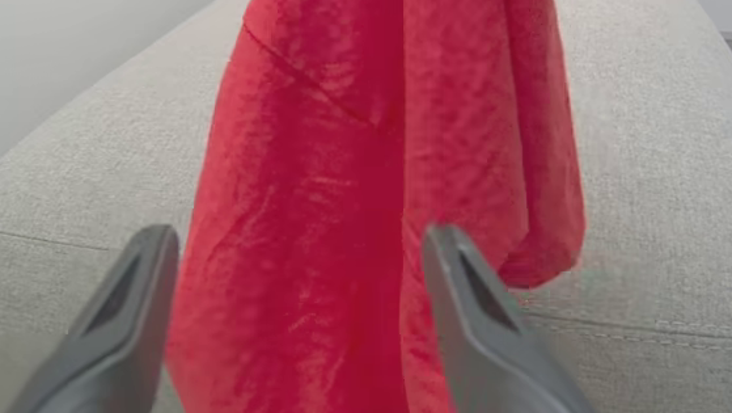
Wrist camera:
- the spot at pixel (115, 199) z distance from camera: 37 cm
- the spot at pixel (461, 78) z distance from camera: 18 cm
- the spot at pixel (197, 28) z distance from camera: 61 cm
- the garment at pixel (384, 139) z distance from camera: 20 cm
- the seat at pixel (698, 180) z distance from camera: 34 cm
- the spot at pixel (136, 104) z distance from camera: 45 cm
